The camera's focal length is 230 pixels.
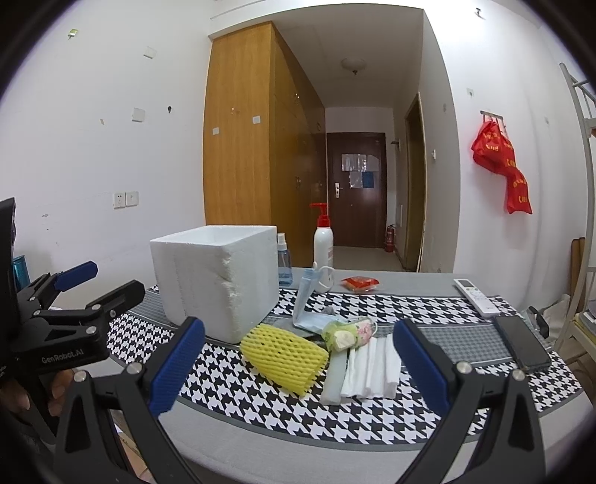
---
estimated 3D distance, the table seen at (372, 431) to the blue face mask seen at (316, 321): 20.2 centimetres.
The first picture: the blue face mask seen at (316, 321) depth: 35.4 centimetres.
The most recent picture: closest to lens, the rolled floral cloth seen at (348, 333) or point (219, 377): Point (219, 377).
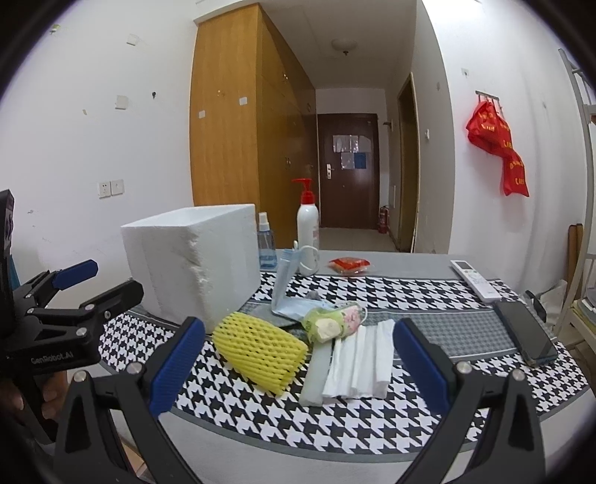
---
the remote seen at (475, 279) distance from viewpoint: 36.3 centimetres.
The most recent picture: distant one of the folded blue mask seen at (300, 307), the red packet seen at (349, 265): The red packet.
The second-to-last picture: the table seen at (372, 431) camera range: 17.1 centimetres.
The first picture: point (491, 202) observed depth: 104.1 centimetres.
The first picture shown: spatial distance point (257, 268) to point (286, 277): 20.1 centimetres.
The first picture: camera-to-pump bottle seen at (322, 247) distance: 49.0 centimetres.
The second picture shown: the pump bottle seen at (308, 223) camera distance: 44.8 centimetres.
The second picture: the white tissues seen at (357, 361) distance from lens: 22.8 centimetres.
